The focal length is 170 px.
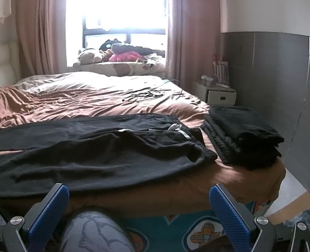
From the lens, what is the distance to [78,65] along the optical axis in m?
1.71

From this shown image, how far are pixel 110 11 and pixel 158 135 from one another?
2.61 m

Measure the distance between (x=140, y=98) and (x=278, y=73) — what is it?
47.64 inches

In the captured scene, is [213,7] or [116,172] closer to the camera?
[116,172]

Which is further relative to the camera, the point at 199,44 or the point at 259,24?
the point at 199,44

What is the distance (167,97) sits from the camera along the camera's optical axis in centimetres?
105.2

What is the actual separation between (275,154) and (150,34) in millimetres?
2629

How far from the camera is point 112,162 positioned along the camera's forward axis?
474 millimetres

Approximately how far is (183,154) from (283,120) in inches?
47.38

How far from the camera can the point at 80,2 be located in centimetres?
191.0

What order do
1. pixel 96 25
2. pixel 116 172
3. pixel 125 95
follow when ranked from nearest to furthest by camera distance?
pixel 116 172
pixel 125 95
pixel 96 25

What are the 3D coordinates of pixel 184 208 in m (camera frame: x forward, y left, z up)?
(0.398, -0.080, -0.210)

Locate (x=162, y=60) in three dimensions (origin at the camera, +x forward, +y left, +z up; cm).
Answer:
(195.2, -10.3, 79.6)

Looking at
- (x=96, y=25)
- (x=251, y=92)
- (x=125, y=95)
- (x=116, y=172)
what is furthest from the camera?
(x=96, y=25)

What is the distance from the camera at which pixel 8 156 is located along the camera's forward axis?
43.9cm

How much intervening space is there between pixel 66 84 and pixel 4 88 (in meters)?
0.56

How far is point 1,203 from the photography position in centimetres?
27.2

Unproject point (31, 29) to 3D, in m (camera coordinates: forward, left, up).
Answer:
(1.312, 1.358, 1.143)

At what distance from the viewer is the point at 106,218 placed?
312 millimetres

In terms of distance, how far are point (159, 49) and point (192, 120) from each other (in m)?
1.53

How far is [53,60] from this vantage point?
1592 mm

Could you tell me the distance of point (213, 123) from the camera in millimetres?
648

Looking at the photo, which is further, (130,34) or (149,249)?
(130,34)
